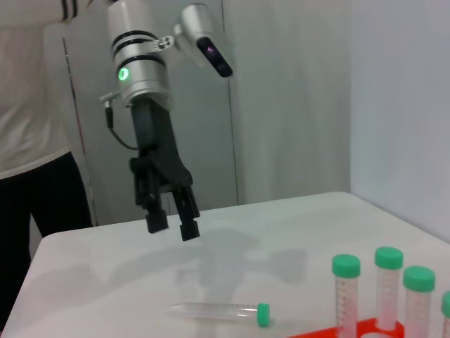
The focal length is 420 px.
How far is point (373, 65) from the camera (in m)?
0.809
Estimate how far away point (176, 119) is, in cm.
211.8
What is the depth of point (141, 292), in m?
0.557
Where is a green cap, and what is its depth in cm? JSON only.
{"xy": [346, 264], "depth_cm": 34.2}
